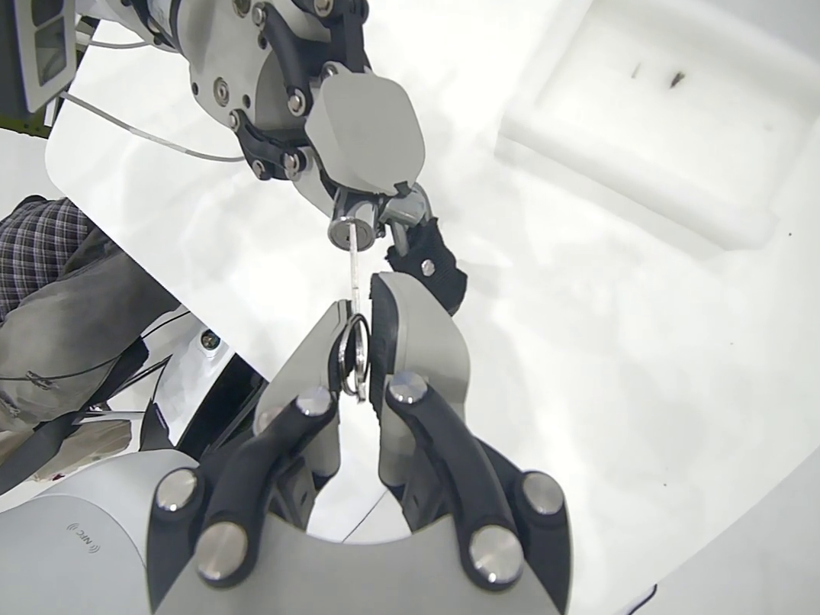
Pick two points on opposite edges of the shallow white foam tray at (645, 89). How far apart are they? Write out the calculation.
Actual span ≈ 17.0 cm
Edges: (628, 197), (723, 12)
Span in pixels = √((723 − 628)² + (197 − 12)²) = 208 px
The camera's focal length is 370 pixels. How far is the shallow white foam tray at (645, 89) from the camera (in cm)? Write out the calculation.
Distance from the camera = focal length × actual span / span in pixels = 370 × 17.0 / 208 = 30.2 cm
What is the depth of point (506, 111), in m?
0.34
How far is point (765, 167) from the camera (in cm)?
30.6
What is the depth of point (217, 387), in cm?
82.3
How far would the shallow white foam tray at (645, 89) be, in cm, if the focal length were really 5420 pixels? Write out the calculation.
Distance from the camera = focal length × actual span / span in pixels = 5420 × 17.0 / 208 = 443.0 cm
